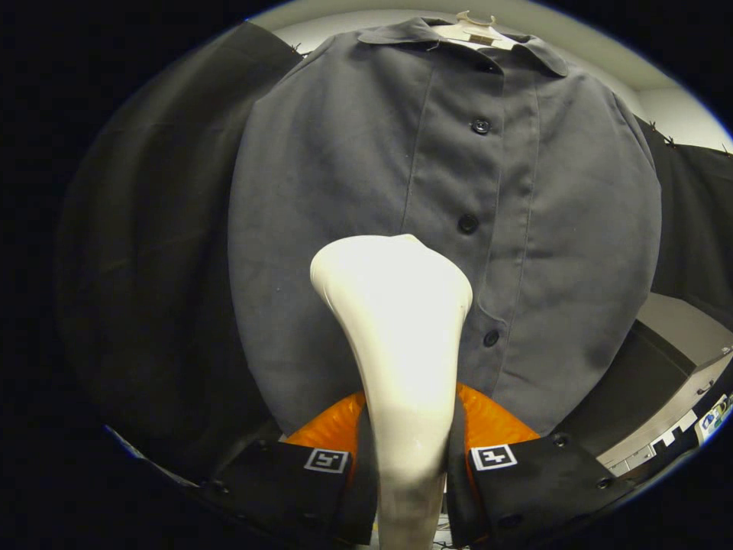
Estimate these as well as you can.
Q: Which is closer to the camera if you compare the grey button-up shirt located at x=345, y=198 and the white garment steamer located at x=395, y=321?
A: Going with the white garment steamer.
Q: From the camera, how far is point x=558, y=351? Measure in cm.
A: Approximately 18.0 centimetres.
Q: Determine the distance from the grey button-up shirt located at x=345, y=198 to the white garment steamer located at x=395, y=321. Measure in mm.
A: I'd say 129 millimetres.
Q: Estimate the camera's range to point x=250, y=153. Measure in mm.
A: Approximately 184 millimetres.
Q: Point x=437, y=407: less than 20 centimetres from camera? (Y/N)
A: Y
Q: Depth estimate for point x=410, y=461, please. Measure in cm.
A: 7.5 centimetres, roughly.
